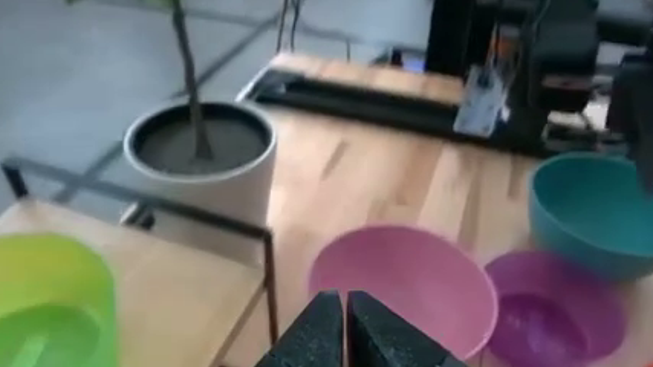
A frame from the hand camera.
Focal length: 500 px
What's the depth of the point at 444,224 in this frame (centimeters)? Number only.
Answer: 55.9
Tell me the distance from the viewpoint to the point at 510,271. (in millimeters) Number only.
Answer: 474
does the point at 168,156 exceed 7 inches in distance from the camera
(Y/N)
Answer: Y
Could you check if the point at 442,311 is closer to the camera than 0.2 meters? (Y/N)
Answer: N
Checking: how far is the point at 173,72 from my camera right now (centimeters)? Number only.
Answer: 269.5
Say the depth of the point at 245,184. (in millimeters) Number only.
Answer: 405
